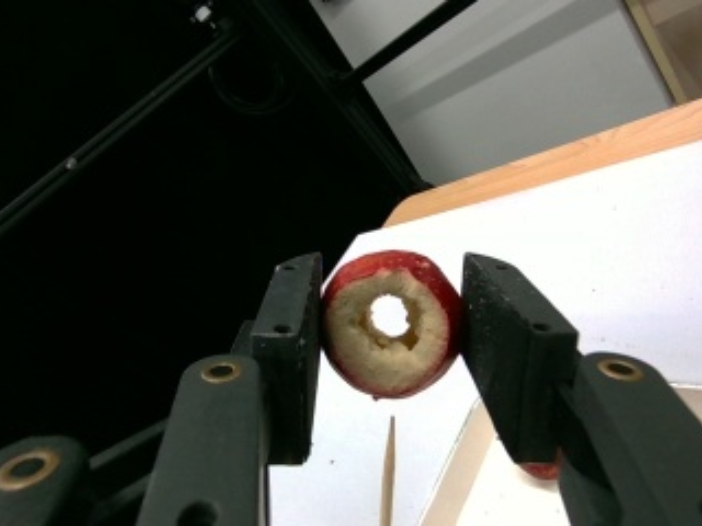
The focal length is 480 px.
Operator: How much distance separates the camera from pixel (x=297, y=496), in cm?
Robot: The camera is 34.9 cm from pixel (x=297, y=496).
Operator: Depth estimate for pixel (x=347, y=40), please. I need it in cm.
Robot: Roughly 169.2 cm.
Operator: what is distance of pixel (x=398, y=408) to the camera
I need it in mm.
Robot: The depth is 343 mm.
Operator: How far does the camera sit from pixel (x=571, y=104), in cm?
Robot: Estimated at 144.5 cm.
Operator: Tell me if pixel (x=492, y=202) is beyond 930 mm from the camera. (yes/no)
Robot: no
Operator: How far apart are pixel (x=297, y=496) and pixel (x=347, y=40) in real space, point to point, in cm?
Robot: Looks like 165.4 cm.
